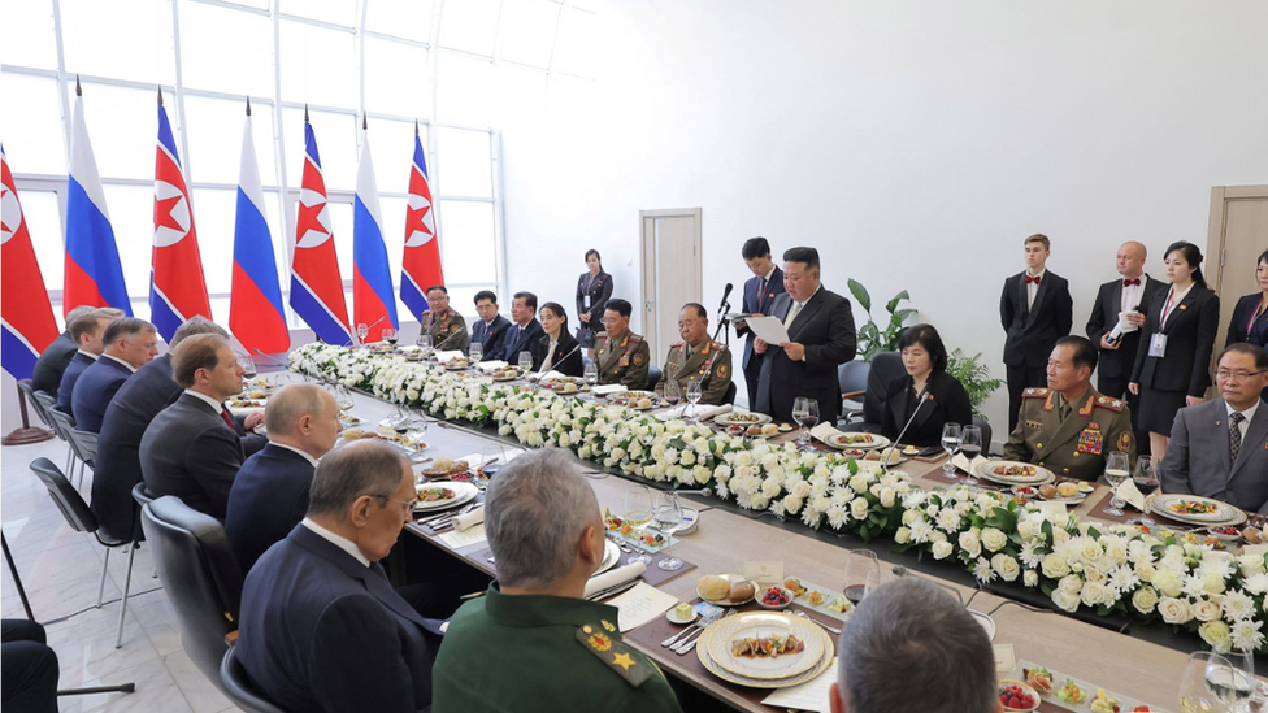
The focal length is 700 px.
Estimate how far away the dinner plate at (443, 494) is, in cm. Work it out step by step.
Opposite edges: (418, 498), (479, 492)
Real size ≈ 22.6 cm
Apparent size = √((479 − 418)² + (498 − 492)²) = 61 px
Distance from the camera = focal length × real size / apparent size = 700 × 22.6 / 61 = 259.3 cm
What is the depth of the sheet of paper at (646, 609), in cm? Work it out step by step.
Opposite edges: (620, 631), (678, 599)
Real size ≈ 17.0 cm
Apparent size = √((678 − 620)² + (631 − 599)²) = 66 px
Distance from the camera = focal length × real size / apparent size = 700 × 17.0 / 66 = 180.3 cm
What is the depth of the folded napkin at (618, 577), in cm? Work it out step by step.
Opposite edges: (583, 590), (646, 566)
Real size ≈ 17.9 cm
Apparent size = √((646 − 583)² + (590 − 566)²) = 67 px
Distance from the camera = focal length × real size / apparent size = 700 × 17.9 / 67 = 187.0 cm
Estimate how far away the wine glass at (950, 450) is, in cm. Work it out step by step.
Opposite edges: (951, 422), (950, 478)
Real size ≈ 20.1 cm
Apparent size = √((951 − 950)² + (478 − 422)²) = 56 px
Distance from the camera = focal length × real size / apparent size = 700 × 20.1 / 56 = 251.3 cm
